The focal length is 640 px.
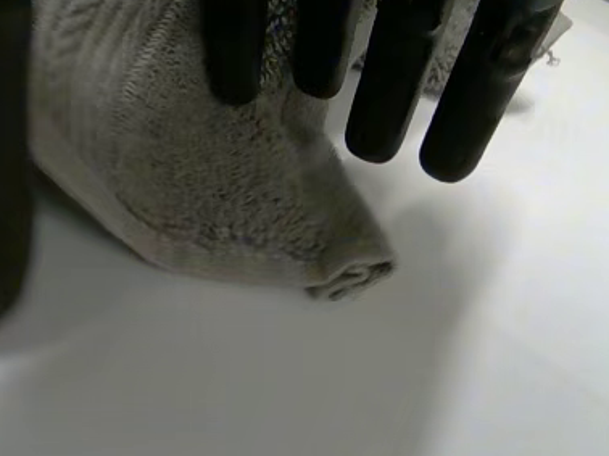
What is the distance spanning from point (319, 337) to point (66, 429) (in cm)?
5.6

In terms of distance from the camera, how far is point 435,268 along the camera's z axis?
0.544ft

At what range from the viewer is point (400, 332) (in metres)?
0.14

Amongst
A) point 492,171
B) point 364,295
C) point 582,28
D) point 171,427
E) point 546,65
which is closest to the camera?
point 171,427

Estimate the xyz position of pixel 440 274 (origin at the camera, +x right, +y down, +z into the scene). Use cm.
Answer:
(3.4, 1.2, 16.4)

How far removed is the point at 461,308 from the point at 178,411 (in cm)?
7.7

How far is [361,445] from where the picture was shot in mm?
120

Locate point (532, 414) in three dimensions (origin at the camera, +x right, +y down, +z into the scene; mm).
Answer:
(48, 40, 140)

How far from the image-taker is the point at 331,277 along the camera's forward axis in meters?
0.15

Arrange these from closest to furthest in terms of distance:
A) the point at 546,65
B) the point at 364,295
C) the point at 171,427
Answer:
the point at 171,427 → the point at 364,295 → the point at 546,65

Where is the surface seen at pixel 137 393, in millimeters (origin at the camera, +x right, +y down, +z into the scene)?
(-30, 30, 111)

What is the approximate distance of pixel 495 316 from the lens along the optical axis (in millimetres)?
160

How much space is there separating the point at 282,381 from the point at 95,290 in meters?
0.04

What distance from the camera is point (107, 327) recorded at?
11.9cm

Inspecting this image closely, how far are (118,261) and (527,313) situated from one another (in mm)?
101

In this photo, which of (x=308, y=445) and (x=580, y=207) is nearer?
(x=308, y=445)

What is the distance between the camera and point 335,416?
12.2cm

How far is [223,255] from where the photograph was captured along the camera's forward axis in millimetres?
140

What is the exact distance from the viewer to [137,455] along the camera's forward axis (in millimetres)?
103

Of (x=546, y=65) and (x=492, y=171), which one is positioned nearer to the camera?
(x=492, y=171)

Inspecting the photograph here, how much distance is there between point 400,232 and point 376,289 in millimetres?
25

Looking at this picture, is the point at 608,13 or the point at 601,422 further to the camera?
the point at 608,13

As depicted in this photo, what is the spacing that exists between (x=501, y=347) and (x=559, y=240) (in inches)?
2.26
